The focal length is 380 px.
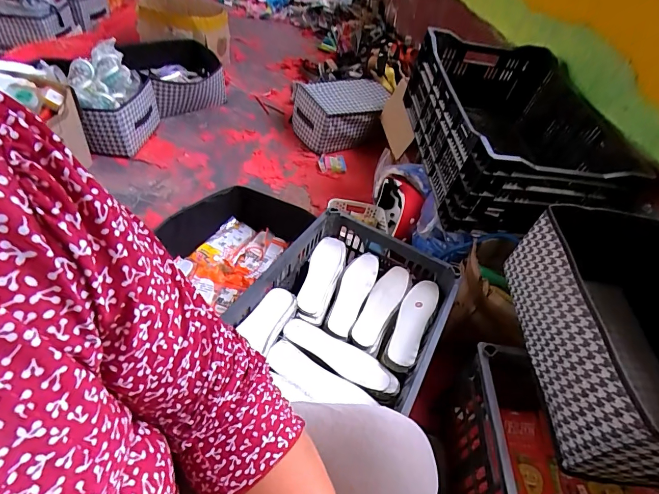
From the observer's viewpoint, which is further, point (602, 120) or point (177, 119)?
point (177, 119)

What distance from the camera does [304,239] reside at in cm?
84.9

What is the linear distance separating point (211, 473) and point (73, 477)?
0.139m

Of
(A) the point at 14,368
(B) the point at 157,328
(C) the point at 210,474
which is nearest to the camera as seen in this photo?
(A) the point at 14,368

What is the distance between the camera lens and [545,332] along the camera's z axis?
658 millimetres

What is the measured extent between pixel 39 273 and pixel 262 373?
206mm

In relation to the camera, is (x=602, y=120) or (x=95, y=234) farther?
(x=602, y=120)

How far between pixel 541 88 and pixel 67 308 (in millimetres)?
1352

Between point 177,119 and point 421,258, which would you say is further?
point 177,119

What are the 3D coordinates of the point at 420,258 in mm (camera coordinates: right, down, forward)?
(206, 26, 874)

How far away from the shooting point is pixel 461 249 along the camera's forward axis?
0.975 metres

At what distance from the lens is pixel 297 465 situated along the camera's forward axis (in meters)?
0.310

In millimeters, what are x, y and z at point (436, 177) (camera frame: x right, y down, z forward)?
(280, -182, 1012)

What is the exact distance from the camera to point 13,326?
0.533 feet

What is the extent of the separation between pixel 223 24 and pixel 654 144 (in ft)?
6.901

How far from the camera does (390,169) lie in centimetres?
124.4

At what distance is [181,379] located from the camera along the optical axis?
0.872 feet

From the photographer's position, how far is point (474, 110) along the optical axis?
1292 mm

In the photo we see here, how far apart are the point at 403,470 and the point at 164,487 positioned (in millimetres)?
205

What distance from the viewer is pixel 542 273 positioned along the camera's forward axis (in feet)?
2.266

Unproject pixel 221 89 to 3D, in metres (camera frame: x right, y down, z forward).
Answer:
(-0.547, -0.797, 1.951)

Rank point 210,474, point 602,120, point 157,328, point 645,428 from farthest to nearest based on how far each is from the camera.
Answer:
point 602,120
point 645,428
point 210,474
point 157,328

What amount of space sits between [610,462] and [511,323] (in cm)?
30.5
